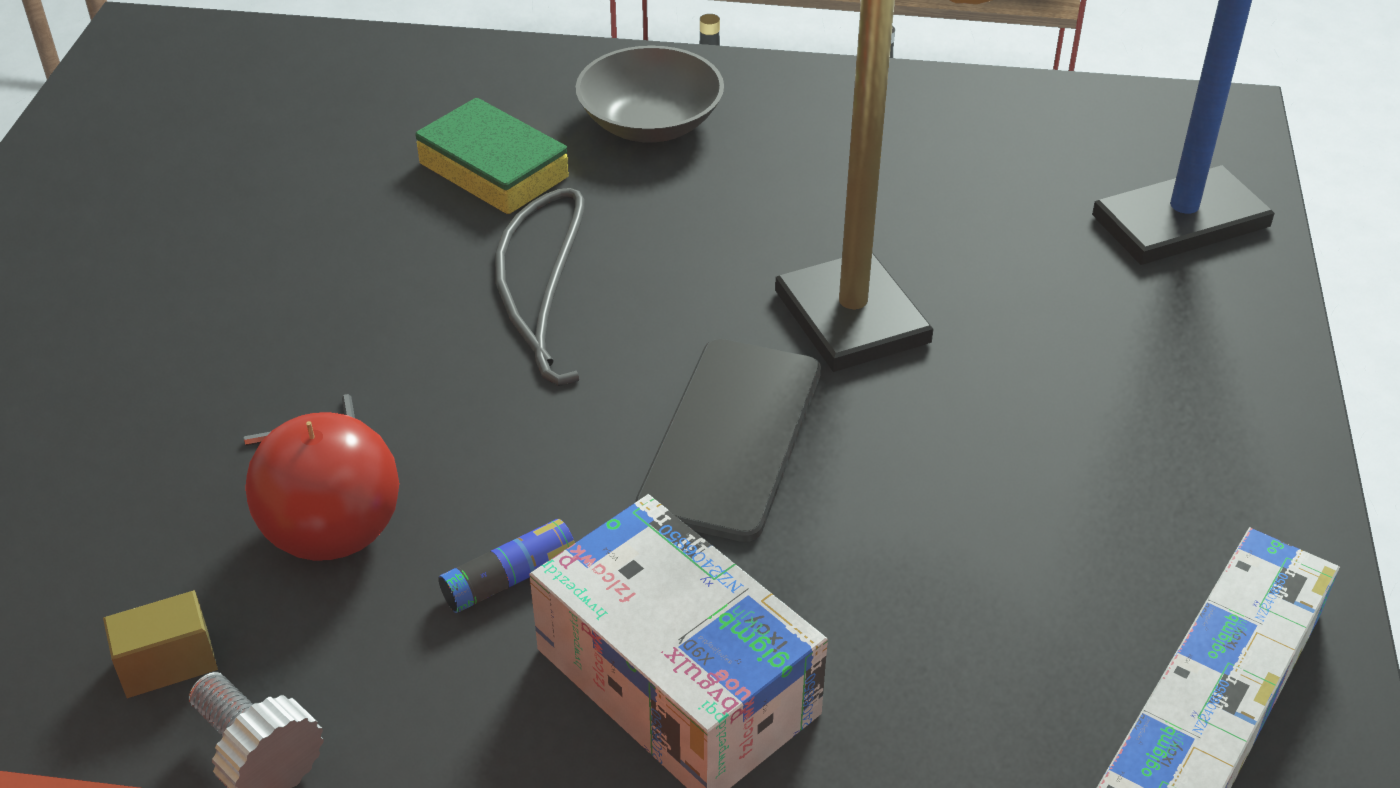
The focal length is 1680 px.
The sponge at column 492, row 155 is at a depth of 110.4 cm.
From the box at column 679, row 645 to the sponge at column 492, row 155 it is 44.8 cm.
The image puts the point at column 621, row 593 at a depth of 79.3 cm.
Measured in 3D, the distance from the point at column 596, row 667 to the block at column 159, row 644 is 21.0 cm.
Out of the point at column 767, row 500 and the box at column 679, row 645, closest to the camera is the box at column 679, row 645.
